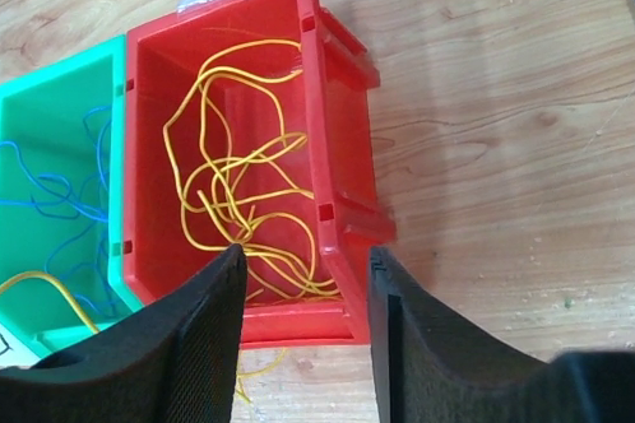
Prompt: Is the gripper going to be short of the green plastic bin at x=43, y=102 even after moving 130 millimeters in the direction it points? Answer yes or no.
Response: Yes

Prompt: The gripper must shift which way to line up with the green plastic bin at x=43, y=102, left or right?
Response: left

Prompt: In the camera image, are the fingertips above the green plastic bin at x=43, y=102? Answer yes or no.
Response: No

